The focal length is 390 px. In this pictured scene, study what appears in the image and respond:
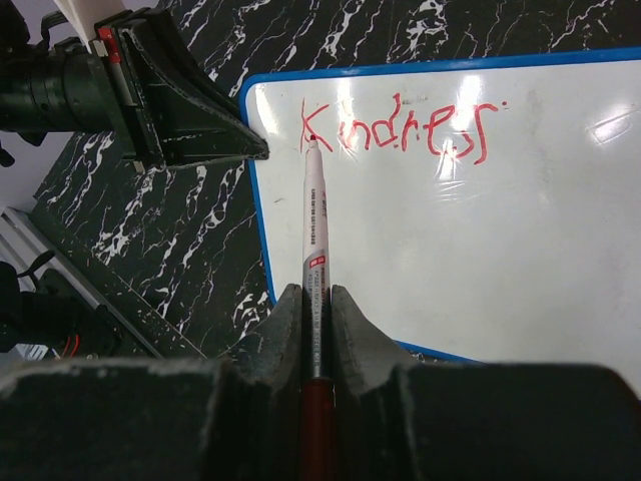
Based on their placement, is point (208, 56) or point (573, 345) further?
point (208, 56)

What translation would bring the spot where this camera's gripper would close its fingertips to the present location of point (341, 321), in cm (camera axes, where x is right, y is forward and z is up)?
(0.6, -4.6, -0.1)

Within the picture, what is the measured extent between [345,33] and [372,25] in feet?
0.11

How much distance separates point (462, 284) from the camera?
0.27 meters

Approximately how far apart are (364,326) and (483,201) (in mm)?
173

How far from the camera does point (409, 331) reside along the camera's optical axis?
0.31m

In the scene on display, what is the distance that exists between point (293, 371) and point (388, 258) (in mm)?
218

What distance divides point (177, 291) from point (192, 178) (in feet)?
0.48

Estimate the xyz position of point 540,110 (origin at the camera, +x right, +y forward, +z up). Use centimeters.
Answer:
(11.6, 20.9, 7.2)

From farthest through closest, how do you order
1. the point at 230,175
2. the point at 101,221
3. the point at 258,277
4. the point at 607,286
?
the point at 101,221 > the point at 230,175 > the point at 258,277 > the point at 607,286

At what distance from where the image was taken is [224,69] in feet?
1.79

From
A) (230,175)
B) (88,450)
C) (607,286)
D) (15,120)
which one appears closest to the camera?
(88,450)

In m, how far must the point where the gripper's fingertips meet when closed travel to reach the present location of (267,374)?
0.08

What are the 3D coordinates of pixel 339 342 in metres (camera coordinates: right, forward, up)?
(0.003, 0.091, -0.022)

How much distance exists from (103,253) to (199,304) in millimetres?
196

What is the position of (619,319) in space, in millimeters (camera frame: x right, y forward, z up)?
(179, 235, -45)

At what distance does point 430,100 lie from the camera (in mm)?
232

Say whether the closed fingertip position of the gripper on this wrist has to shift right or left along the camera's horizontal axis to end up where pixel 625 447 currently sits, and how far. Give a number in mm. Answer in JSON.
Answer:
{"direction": "right", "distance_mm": 25}

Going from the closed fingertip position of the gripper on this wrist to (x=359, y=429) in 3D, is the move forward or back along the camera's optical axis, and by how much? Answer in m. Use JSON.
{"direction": "back", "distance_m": 0.096}

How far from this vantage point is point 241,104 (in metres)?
0.30

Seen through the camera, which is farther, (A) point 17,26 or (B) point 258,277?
(B) point 258,277

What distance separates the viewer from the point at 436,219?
260 millimetres

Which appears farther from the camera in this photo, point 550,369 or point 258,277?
point 258,277

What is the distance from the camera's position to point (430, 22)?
427 mm

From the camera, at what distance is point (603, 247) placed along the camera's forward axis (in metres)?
0.22

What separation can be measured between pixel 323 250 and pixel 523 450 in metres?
0.12

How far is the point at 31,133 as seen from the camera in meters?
0.30
